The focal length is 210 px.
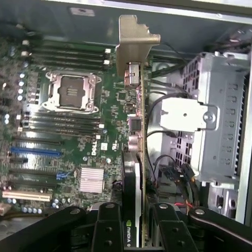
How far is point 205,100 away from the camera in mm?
311

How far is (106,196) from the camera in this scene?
38.4cm

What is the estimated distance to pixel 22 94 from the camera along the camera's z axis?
37.9 centimetres

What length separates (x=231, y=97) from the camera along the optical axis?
1.026 ft

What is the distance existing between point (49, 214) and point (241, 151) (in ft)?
1.115

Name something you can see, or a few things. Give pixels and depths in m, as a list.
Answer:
- green motherboard (114, 105): 0.386 m
- gpu (132, 178): 0.133 m

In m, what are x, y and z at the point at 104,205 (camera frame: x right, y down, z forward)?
(-0.011, 0.041, 0.107)

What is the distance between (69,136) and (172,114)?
0.192 meters

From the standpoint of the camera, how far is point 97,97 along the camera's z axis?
0.385 metres

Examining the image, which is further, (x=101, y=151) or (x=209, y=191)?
(x=101, y=151)

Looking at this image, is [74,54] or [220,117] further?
[74,54]

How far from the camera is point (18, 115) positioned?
36.0 centimetres

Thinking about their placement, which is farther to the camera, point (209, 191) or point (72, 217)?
point (209, 191)

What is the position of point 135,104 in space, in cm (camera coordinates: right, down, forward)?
(1.7, -3.9, 38.3)

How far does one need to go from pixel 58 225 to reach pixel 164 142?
334 mm

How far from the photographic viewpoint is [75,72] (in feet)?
1.251

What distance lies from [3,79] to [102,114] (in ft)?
0.637

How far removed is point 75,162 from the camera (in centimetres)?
38.3
